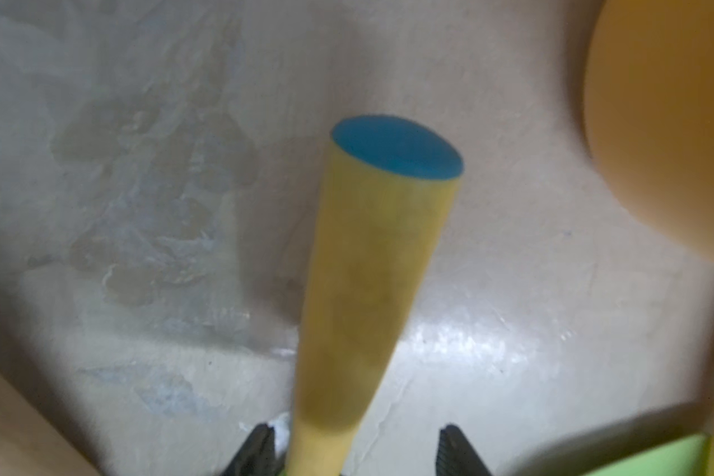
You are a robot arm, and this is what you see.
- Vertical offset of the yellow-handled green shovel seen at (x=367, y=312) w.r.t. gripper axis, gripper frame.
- up: 4.1 centimeters
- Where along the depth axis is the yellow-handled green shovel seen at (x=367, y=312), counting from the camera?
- 7.5 centimeters
